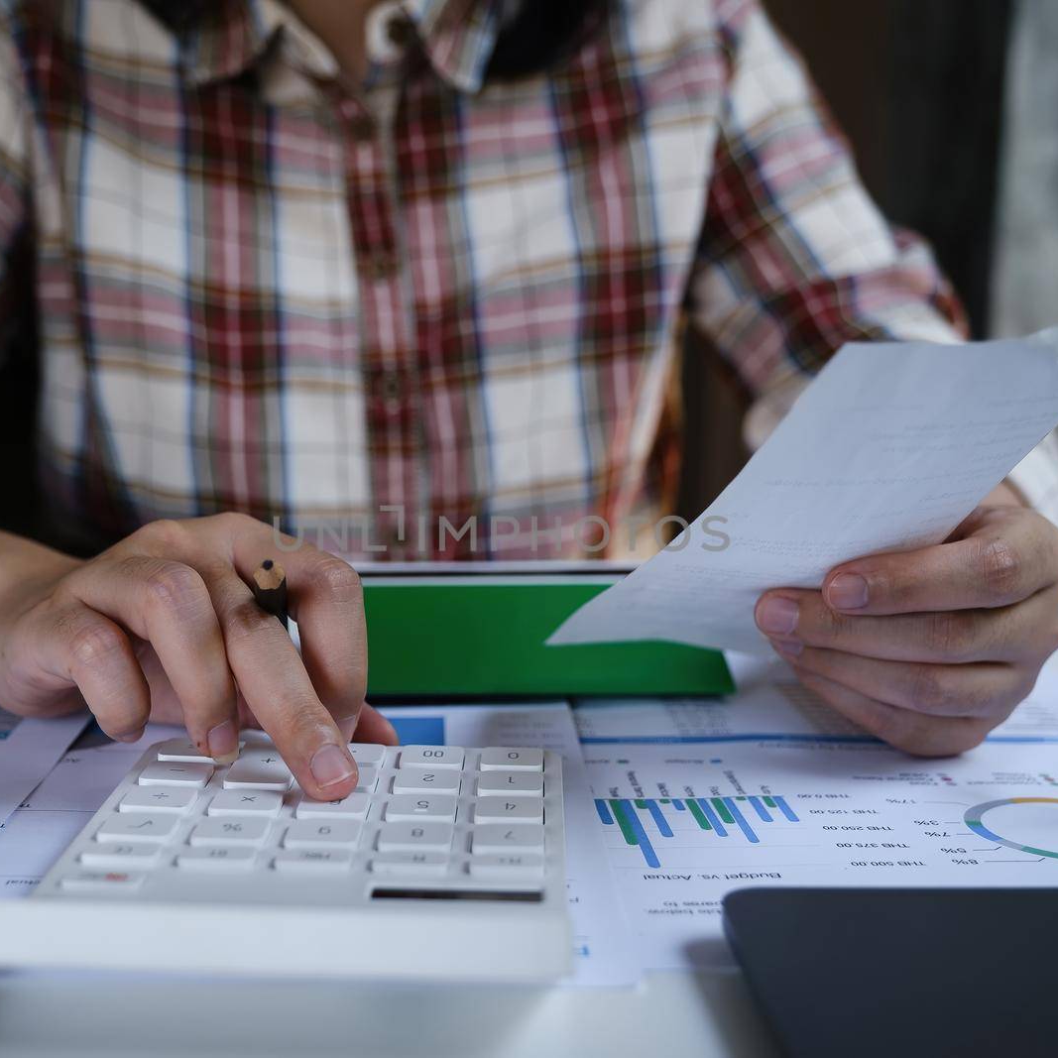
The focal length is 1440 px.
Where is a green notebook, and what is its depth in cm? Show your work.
Pixel: (514, 645)
Opposite edges: (368, 626), (727, 669)
Span in the image = sqrt((727 - 368)^2 + (669 - 626)^2) = 362 px
Actual span: about 12.7 cm
Depth = focal length * actual span / span in the image = 1440 * 12.7 / 362 = 50.5 cm
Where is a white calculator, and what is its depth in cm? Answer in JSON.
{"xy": [304, 870], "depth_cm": 34.1}
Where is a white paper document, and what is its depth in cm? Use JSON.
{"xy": [859, 475], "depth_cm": 37.8}
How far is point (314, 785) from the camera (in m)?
0.38
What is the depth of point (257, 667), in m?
0.40
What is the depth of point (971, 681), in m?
0.45
